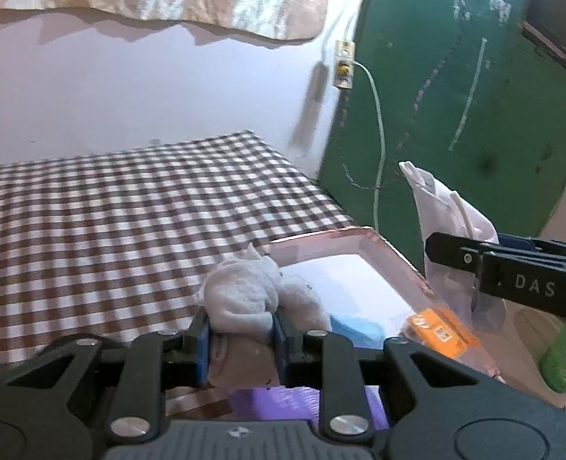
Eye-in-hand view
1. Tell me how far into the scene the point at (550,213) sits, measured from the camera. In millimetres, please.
I'd estimate 1094 millimetres.
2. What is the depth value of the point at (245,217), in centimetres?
49.0 centimetres, roughly.
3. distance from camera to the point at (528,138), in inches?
Close to 31.2 inches.
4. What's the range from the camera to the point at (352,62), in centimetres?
99.8 centimetres.
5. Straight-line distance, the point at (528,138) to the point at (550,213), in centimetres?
Estimated: 48.7 centimetres.
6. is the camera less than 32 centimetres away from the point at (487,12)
No
